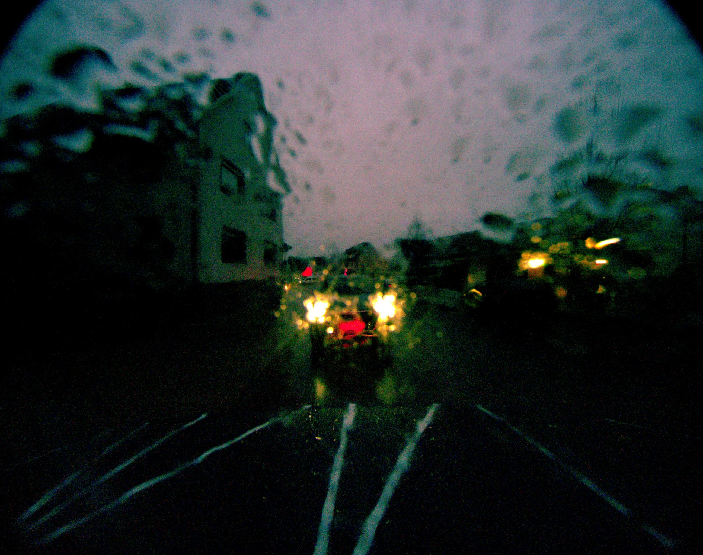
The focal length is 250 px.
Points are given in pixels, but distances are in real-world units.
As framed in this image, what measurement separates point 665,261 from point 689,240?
2.08 meters

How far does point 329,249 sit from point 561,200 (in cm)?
4149

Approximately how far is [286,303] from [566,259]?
54.2 feet

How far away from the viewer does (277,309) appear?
12.7 meters

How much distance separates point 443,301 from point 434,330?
9.28m

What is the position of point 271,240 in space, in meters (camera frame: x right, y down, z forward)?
(-4.78, -2.32, 14.51)

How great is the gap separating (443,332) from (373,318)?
328cm

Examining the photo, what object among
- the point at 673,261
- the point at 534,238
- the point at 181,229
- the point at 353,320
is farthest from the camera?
the point at 534,238

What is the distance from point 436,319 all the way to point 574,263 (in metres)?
10.4

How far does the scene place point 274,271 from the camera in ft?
48.9

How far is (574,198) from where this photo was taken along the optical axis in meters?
7.18

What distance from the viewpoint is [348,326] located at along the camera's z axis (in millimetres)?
5076

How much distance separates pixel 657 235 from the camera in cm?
1893

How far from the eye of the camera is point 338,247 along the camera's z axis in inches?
1859

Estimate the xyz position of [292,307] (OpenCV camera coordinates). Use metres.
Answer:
(-3.26, 1.50, 13.35)

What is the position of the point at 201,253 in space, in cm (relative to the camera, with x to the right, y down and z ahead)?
(-515, -91, 838)

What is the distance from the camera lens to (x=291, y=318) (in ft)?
33.3

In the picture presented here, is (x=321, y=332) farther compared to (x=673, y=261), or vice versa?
(x=673, y=261)

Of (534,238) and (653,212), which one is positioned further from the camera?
(534,238)

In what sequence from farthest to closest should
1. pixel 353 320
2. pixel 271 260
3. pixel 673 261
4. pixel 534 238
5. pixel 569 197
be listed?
pixel 534 238
pixel 673 261
pixel 271 260
pixel 569 197
pixel 353 320

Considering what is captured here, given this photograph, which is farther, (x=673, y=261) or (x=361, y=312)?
(x=673, y=261)

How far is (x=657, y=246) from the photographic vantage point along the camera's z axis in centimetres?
1896

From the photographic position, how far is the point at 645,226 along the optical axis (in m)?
19.6
